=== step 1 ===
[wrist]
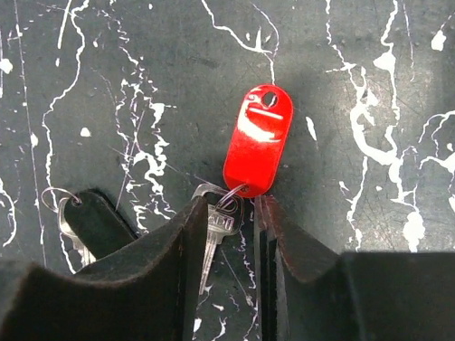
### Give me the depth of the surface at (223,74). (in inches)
5.9

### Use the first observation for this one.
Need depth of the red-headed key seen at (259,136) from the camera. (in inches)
5.8

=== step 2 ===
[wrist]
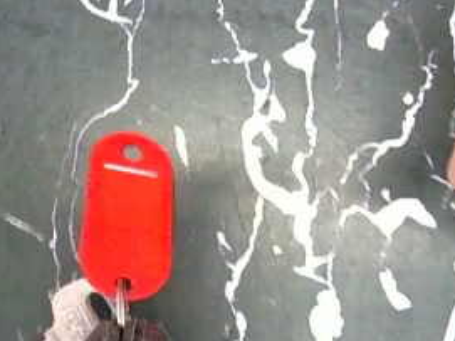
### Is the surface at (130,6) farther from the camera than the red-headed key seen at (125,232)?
yes

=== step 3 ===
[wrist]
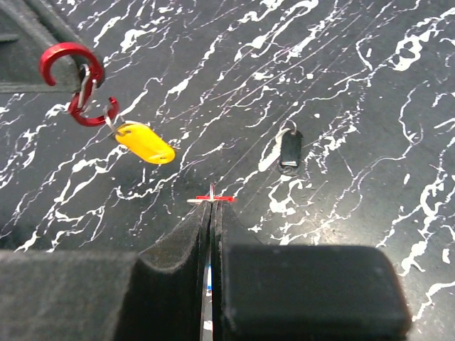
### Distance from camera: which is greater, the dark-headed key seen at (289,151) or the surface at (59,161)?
surface at (59,161)

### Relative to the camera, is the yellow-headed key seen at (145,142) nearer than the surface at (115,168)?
yes

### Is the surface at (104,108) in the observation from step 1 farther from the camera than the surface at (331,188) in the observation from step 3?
no

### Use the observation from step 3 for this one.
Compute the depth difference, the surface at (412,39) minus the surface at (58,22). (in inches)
6.3

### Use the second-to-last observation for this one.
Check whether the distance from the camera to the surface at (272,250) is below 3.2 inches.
no

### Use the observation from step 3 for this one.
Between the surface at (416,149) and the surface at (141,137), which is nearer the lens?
surface at (141,137)

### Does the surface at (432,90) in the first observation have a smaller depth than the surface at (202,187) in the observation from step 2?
yes

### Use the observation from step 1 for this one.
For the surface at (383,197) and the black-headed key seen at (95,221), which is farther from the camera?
black-headed key seen at (95,221)

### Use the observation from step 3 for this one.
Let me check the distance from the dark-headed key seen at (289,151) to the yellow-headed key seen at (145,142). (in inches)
6.2

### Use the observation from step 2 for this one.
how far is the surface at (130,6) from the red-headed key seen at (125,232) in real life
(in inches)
2.6

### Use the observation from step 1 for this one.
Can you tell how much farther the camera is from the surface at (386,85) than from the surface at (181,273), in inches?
2.0

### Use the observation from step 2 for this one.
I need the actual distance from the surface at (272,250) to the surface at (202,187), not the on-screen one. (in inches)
1.0

